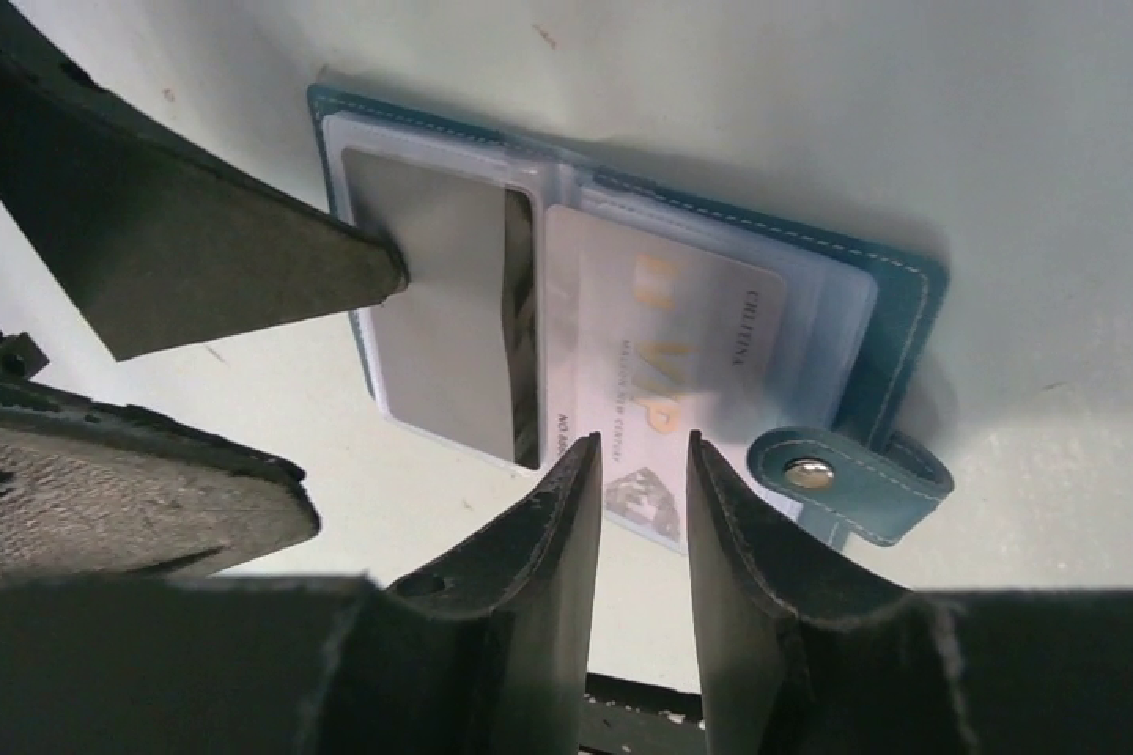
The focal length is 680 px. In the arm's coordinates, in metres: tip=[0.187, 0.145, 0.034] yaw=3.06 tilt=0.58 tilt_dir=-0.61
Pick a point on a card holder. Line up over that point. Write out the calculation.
Card holder: pixel (850, 294)
Going straight down, the gripper lands at: (672, 419)
Error right in the picture: about 0.034 m
Error up in the picture: about 0.040 m
Picture right, in the arm's axes = (cos(yaw), sin(yaw)) = (cos(3.06), sin(3.06)) = (-0.997, 0.082)
Picture up, in the arm's axes = (-sin(yaw), cos(yaw)) = (-0.082, -0.997)
Move = error right * picture right + error up * picture up = 0.034 * (-0.997, 0.082) + 0.040 * (-0.082, -0.997) = (-0.037, -0.037) m
Target = tip + move = (0.187, 0.145) + (-0.037, -0.037) = (0.150, 0.108) m
Length of the move = sqrt((-0.037)^2 + (-0.037)^2) = 0.052 m
Lined up to begin with (within 0.02 m)? 0.052 >= 0.02, so no
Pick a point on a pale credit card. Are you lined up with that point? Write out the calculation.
Pale credit card: pixel (664, 313)
Going straight down, the gripper lands at: (672, 419)
Error right in the picture: about -0.003 m
Error up in the picture: about 0.028 m
Picture right, in the arm's axes = (cos(yaw), sin(yaw)) = (cos(3.06), sin(3.06)) = (-0.997, 0.082)
Picture up, in the arm's axes = (-sin(yaw), cos(yaw)) = (-0.082, -0.997)
Move = error right * picture right + error up * picture up = -0.003 * (-0.997, 0.082) + 0.028 * (-0.082, -0.997) = (0.001, -0.028) m
Target = tip + move = (0.187, 0.145) + (0.001, -0.028) = (0.188, 0.117) m
Length of the move = sqrt(0.001^2 + (-0.028)^2) = 0.028 m
Lined up (within 0.02 m)? 0.028 >= 0.02, so no
